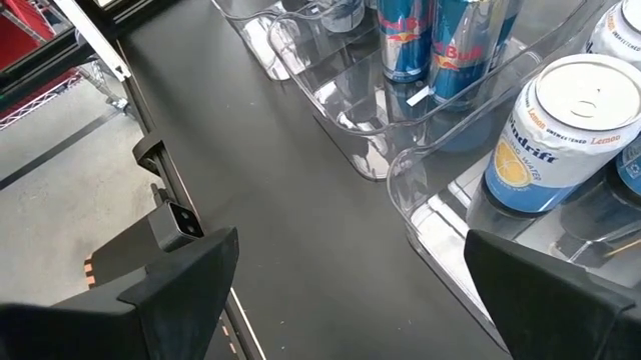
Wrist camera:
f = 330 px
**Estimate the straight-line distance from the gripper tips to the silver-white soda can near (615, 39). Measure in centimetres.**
22.8 centimetres

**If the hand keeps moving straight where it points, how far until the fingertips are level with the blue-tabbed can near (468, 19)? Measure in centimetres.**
17.3 centimetres

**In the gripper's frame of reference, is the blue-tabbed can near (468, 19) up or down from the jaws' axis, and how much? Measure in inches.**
3.3 inches up

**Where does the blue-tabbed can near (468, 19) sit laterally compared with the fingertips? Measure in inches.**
3.9 inches to the right

